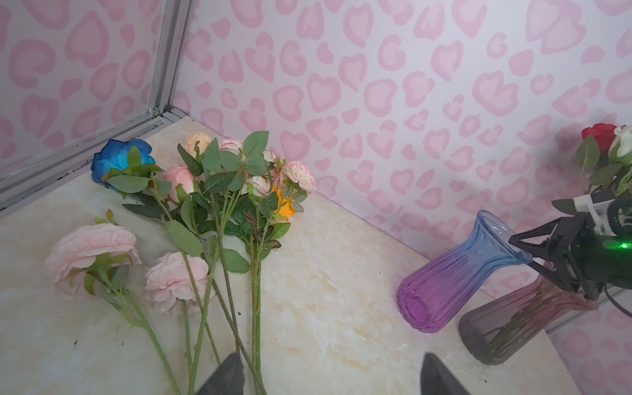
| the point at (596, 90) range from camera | 20.4 inches |
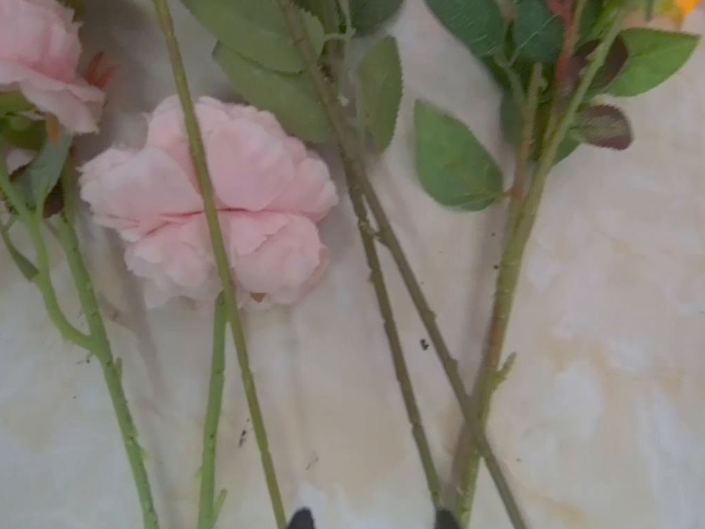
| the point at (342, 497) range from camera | 6.7 inches |
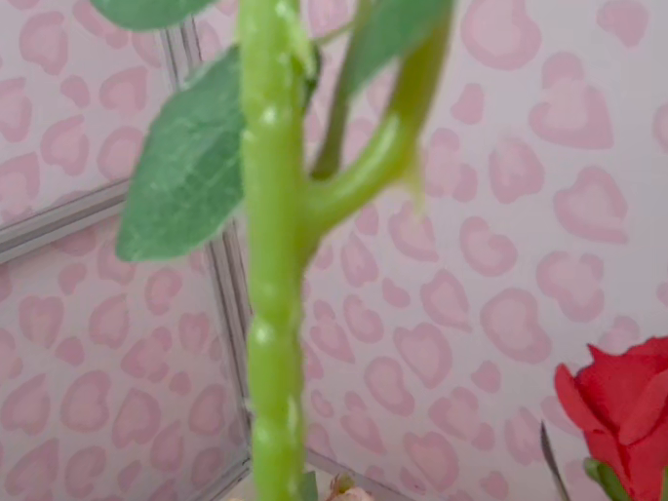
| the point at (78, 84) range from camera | 28.1 inches |
